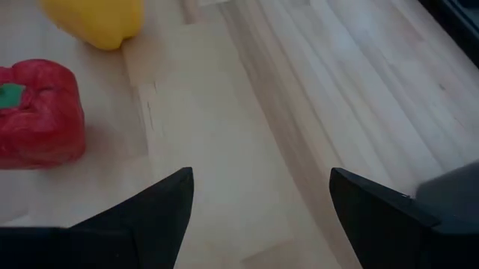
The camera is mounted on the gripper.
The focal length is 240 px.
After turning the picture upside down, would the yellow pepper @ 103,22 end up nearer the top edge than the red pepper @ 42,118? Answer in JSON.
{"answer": "no"}
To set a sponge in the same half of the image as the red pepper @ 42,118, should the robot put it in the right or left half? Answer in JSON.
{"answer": "left"}
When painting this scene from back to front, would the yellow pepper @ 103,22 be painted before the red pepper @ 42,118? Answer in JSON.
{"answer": "yes"}
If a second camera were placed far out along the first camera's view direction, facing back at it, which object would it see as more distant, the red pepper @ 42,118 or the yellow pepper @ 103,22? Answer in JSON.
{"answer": "the red pepper"}
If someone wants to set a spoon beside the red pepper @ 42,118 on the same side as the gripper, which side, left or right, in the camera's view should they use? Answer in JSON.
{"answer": "right"}
